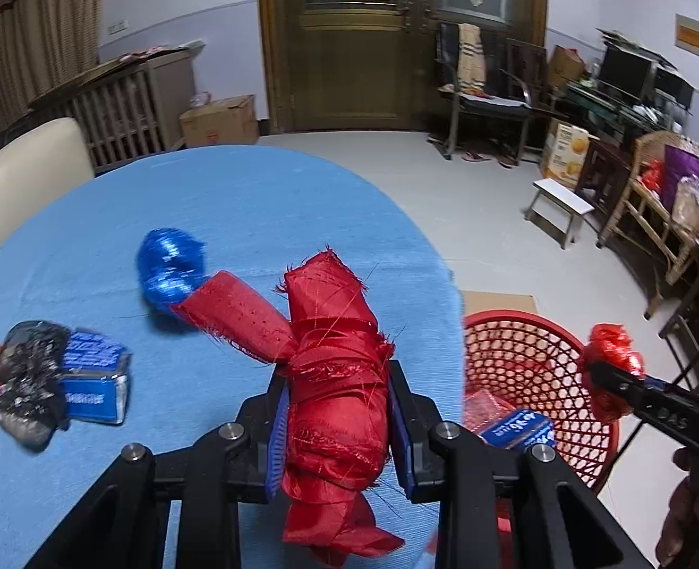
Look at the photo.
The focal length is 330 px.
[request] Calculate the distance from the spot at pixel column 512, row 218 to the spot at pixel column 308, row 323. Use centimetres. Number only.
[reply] 168.9
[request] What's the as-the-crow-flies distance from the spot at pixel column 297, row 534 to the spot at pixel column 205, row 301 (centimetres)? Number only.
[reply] 8.7
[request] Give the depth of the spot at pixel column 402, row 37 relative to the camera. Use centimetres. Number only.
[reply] 187.8
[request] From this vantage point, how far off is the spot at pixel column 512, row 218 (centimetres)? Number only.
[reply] 152.1
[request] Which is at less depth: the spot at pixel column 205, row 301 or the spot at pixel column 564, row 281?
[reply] spot at pixel column 205, row 301
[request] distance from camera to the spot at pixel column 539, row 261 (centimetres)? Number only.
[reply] 128.1
